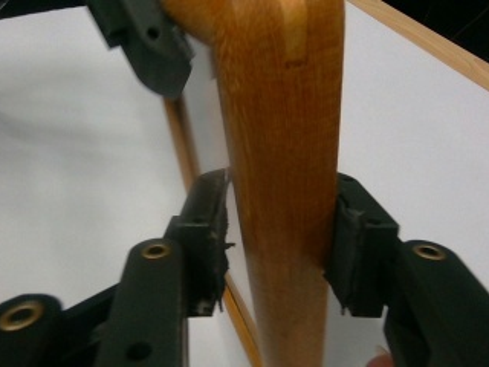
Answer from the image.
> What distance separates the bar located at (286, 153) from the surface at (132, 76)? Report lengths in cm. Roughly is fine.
About 35 cm.
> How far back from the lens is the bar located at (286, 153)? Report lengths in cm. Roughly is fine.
About 8 cm.
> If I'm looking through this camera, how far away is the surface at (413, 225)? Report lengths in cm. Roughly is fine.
About 25 cm.
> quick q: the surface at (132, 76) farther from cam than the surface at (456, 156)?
Yes.
